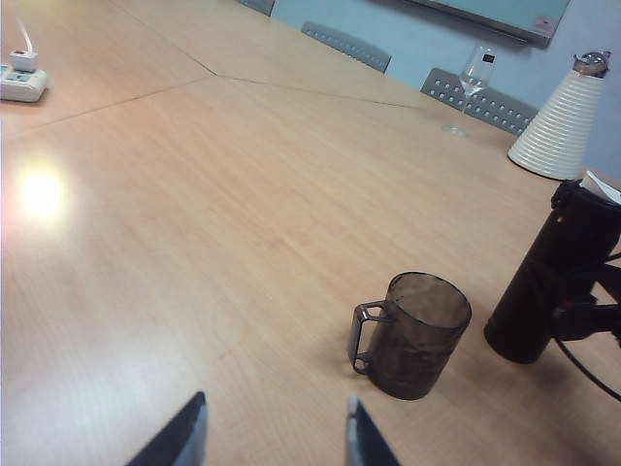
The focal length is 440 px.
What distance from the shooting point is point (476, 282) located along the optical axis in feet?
1.991

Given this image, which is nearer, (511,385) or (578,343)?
(511,385)

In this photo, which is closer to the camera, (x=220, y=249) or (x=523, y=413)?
(x=523, y=413)

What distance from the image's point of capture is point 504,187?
0.912 m

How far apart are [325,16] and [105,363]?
300.7 centimetres

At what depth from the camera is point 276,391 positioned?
396 mm

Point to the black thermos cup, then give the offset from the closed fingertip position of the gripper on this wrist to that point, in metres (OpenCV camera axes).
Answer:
[548, 282], offset (0.244, -0.039, 0.212)

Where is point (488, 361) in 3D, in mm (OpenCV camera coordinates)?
(188, 139, 483)

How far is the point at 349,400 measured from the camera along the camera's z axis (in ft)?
1.322

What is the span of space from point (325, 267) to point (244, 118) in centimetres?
50.1

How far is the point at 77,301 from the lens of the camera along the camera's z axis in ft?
1.429

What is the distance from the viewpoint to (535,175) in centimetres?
101.6

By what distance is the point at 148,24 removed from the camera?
141.3cm

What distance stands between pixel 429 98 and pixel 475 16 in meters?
1.132

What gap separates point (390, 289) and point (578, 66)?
85.3 centimetres

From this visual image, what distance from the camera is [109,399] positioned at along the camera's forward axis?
0.358 m

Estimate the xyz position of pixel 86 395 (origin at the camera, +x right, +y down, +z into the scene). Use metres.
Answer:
(-0.186, 0.130, 0.356)

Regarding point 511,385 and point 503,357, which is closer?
point 511,385
